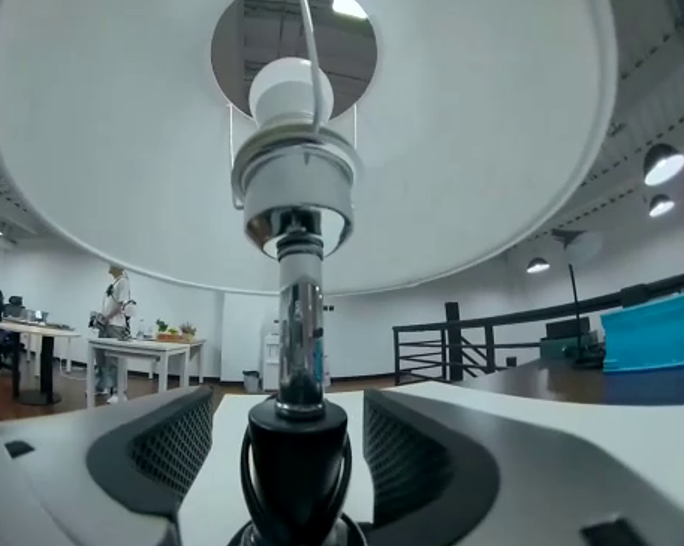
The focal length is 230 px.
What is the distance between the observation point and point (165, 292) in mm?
2868

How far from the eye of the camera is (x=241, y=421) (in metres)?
0.353

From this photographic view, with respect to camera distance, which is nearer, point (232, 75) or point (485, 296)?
point (232, 75)

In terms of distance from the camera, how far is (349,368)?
11.976ft

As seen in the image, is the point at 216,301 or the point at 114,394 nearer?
the point at 114,394

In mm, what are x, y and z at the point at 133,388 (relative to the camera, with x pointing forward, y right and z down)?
(1891, -2553, 1506)

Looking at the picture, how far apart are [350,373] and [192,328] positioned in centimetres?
264.3

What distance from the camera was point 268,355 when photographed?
2955 mm

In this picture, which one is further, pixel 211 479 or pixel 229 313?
pixel 229 313

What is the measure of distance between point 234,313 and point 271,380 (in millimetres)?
1154

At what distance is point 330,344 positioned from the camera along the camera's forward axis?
3.622 metres

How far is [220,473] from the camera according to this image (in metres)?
0.184

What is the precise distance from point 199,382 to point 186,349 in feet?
5.240

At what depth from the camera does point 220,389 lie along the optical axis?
259.5 centimetres

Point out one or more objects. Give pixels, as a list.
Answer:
- lamp stem (295,464)

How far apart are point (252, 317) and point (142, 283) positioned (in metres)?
1.942

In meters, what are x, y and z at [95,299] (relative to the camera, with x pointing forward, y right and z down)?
(2.293, -3.953, 0.444)

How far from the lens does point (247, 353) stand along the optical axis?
3053mm
